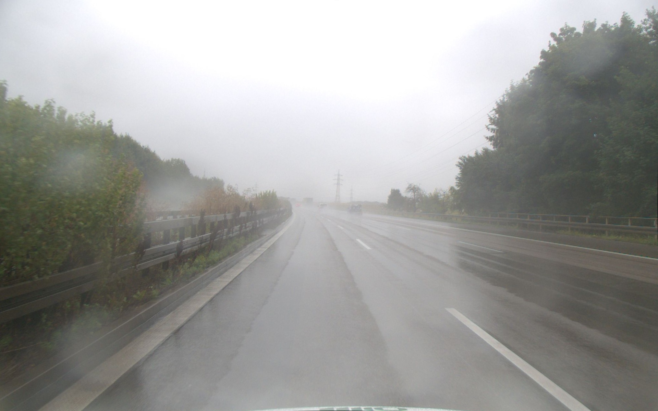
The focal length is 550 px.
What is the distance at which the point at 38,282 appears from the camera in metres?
5.16

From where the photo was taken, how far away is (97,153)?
5.93m

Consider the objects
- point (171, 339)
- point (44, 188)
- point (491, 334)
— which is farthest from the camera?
point (491, 334)

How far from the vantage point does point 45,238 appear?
5270 millimetres

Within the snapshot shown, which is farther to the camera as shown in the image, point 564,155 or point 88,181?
point 564,155

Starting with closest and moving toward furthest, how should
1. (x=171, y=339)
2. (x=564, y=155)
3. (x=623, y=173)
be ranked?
(x=171, y=339), (x=623, y=173), (x=564, y=155)

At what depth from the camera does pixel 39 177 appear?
4250 millimetres

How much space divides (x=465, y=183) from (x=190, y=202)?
43796mm

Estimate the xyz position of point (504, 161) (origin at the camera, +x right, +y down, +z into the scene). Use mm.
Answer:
(16799, -3833, 54764)

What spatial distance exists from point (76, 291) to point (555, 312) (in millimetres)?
6383

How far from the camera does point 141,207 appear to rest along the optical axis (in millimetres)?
7686

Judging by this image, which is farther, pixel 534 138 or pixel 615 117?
pixel 534 138

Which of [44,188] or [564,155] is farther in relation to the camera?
[564,155]

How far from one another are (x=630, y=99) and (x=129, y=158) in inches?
1286

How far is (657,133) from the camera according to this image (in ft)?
92.9

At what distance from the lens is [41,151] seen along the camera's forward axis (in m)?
4.50

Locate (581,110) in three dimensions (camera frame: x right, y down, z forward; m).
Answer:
(17.67, -6.26, 39.53)

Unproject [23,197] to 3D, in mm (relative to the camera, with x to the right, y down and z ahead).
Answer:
(-2305, -33, 4097)

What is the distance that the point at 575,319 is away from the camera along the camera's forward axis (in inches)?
295

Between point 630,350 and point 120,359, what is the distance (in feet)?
17.6

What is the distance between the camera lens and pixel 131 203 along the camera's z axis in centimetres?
712

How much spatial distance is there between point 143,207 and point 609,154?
1159 inches

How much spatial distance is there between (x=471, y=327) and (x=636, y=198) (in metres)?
27.1
